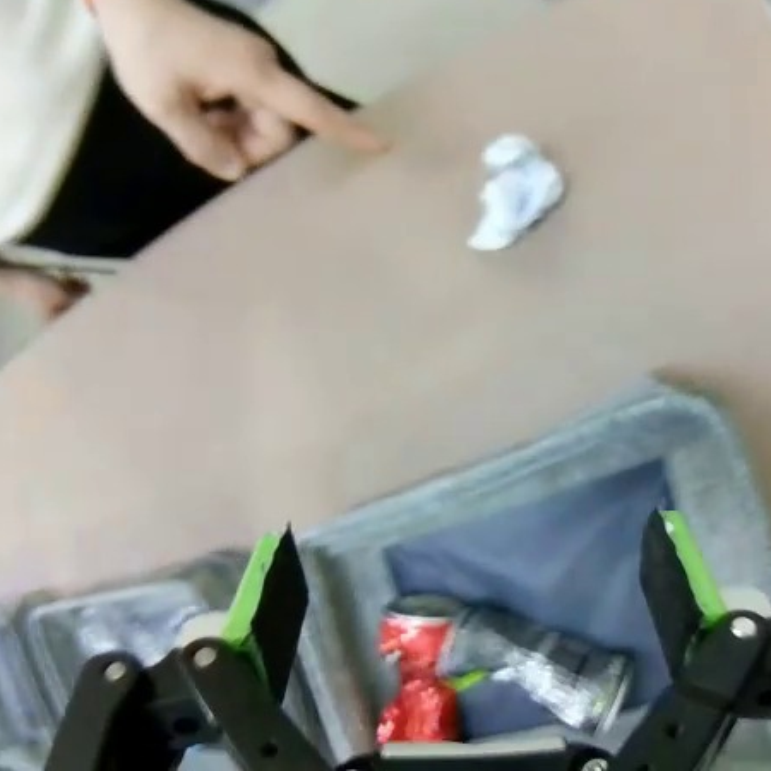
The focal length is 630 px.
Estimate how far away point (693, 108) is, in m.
0.343
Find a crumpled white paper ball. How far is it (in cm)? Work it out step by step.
Pixel: (516, 189)
Edge pixels: (512, 243), (528, 138)
Size in the image = √((528 - 512)² + (243 - 138)²) = 106 px
Actual size ≈ 6.7 cm
Depth = focal length × actual size / size in the image = 630 × 6.7 / 106 = 39.8 cm
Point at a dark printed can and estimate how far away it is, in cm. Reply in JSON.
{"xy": [545, 662], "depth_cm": 34.2}
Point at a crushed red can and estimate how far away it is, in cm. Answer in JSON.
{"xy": [418, 658], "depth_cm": 36.5}
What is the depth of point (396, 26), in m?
1.422
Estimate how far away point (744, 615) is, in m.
0.094
